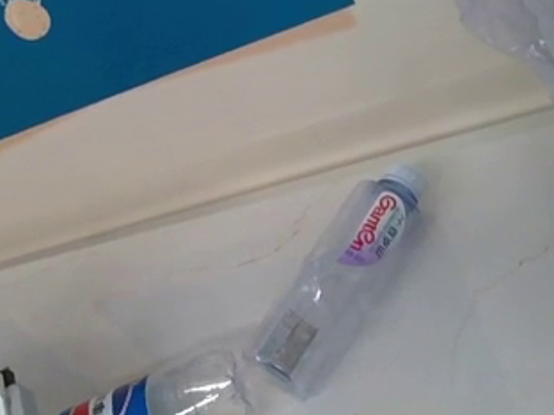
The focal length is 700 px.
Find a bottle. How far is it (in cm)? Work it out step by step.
Location: (315, 321)
Edge pixels: (276, 379), (415, 171)
Size in the image = sqrt((415 - 276)^2 + (379 - 171)^2) = 250 px
Physical size: about 17.7 cm
Depth = focal length * physical size / size in the image = 700 * 17.7 / 250 = 49.6 cm
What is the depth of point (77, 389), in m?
0.58
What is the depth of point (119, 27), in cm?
52.1
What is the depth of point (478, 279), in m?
0.46
